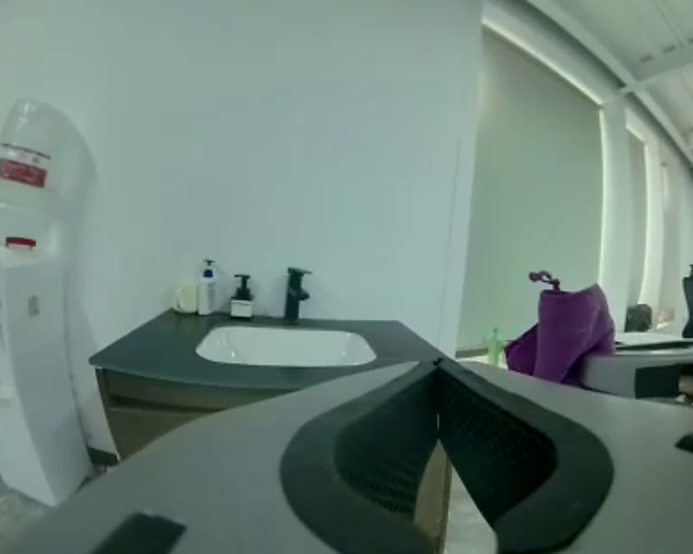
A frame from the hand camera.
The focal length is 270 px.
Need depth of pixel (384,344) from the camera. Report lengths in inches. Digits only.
32.2
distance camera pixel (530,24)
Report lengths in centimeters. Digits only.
102.8
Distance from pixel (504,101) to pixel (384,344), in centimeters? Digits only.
154.5
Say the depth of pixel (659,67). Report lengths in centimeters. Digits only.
85.6
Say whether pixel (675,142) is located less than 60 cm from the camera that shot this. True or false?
False
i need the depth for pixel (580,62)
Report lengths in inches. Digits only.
45.7
